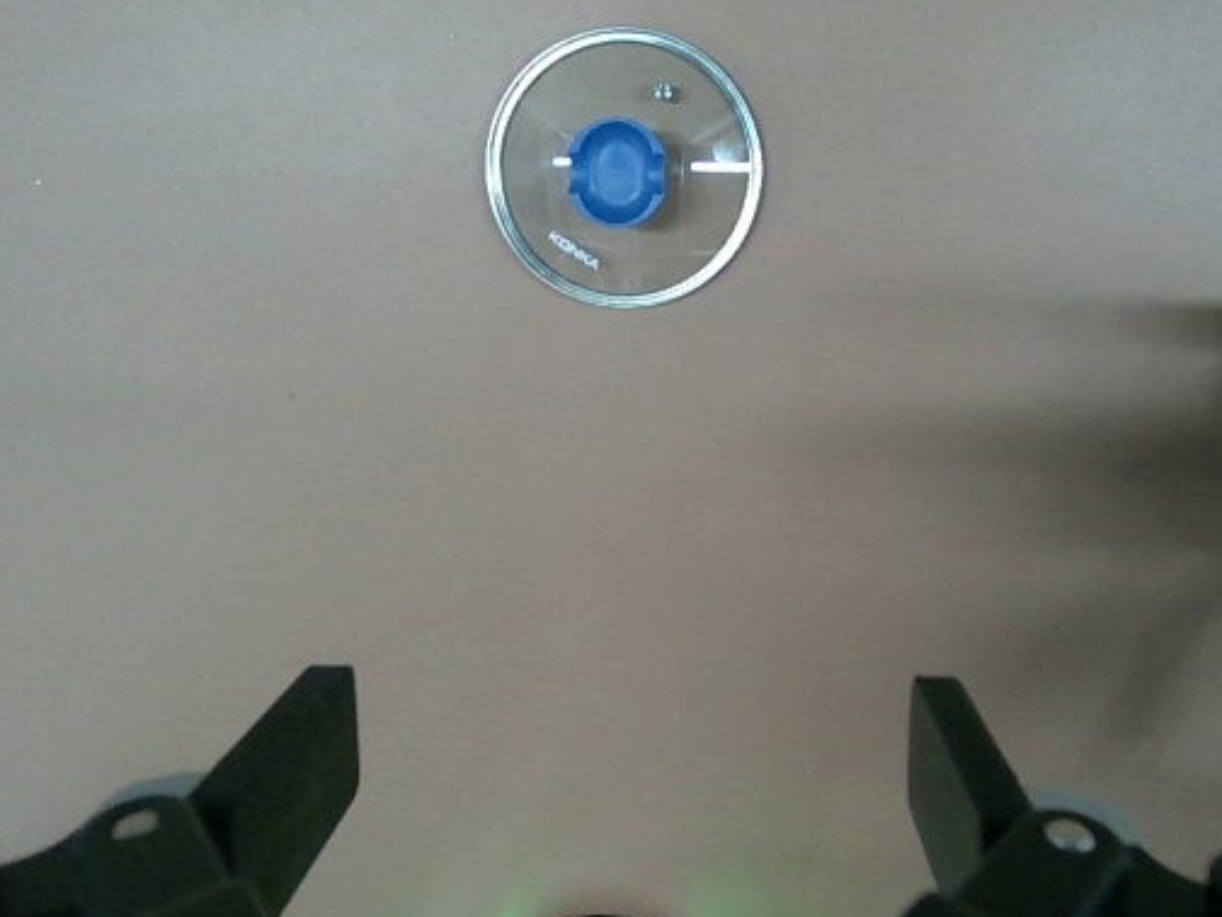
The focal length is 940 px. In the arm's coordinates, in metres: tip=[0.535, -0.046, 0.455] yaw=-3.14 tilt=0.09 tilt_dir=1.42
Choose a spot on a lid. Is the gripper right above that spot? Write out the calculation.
Lid: pixel (626, 173)
Going straight down, the gripper lands at: (688, 346)
Gap right in the image: about -0.032 m
Gap up in the image: about 0.110 m
Image right, in the arm's axes = (cos(yaw), sin(yaw)) = (cos(-3.14), sin(-3.14)) = (-1.000, -0.002)
Image up, in the arm's axes = (-sin(yaw), cos(yaw)) = (0.002, -1.000)
Move = gap right * image right + gap up * image up = -0.032 * (-1.000, -0.002) + 0.110 * (0.002, -1.000) = (0.032, -0.110) m
Goal = tip + move = (0.535, -0.046) + (0.032, -0.110) = (0.567, -0.156) m
Length of the move = sqrt(0.032^2 + (-0.110)^2) = 0.115 m
Lined up (within 0.02 m)? 0.115 >= 0.02, so no
